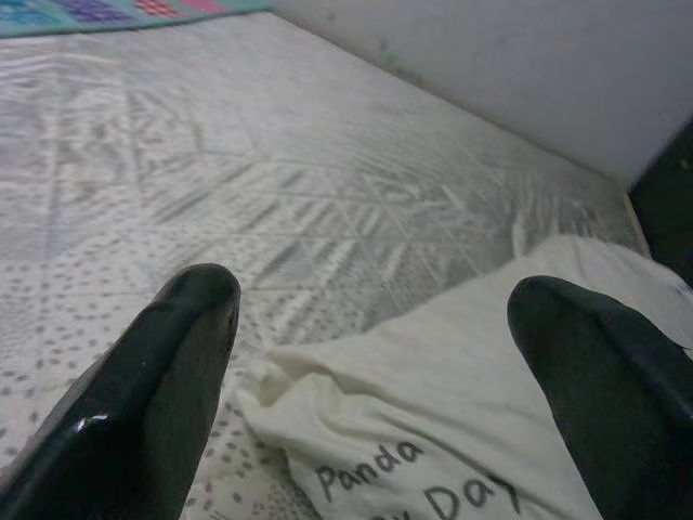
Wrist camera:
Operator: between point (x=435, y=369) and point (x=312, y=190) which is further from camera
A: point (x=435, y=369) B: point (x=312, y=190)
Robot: B: point (x=312, y=190)
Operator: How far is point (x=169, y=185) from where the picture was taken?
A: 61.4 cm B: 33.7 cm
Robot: A: 61.4 cm
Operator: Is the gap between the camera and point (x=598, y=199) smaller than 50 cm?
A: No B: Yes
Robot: A: No
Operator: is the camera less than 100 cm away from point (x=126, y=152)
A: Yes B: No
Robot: A: Yes
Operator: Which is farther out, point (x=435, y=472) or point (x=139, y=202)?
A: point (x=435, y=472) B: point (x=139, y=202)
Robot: B: point (x=139, y=202)
